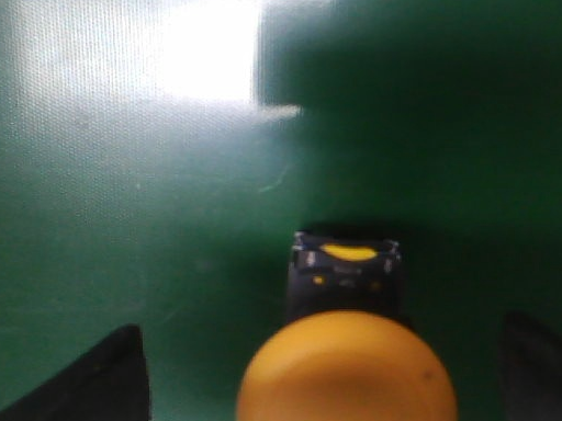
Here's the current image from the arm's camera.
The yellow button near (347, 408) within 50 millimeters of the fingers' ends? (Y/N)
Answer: Y
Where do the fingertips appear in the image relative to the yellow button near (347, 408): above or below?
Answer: above
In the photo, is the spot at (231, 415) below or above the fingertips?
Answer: below
